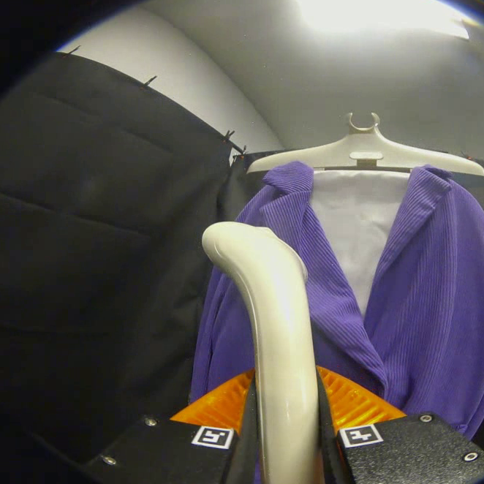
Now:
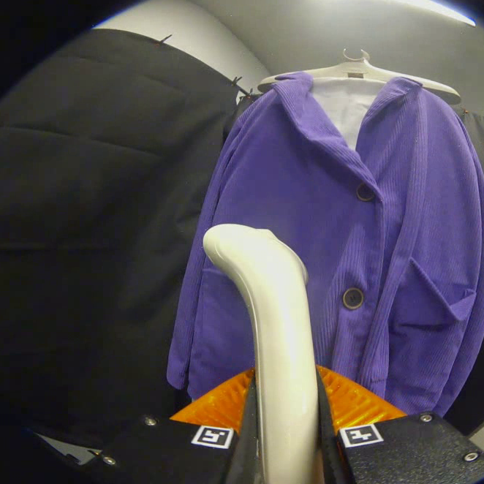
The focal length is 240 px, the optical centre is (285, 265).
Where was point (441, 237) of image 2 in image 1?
[449, 395]
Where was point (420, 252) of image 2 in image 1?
hidden
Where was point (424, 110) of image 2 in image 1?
[455, 224]
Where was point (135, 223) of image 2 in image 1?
[130, 308]
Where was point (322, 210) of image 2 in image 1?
hidden
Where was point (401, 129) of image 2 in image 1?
[427, 265]
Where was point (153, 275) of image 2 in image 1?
[154, 359]
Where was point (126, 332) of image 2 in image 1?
[131, 409]
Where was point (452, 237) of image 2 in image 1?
[460, 392]
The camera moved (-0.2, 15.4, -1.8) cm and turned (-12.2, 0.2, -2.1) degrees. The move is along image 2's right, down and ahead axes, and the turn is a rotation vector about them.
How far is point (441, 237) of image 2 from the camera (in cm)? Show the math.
In image 1: (449, 395)
Lens distortion: too large to triangulate
Depth ≈ 21.3 cm
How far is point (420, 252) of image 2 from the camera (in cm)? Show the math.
In image 1: hidden, so can't triangulate
Depth ≈ 21.3 cm
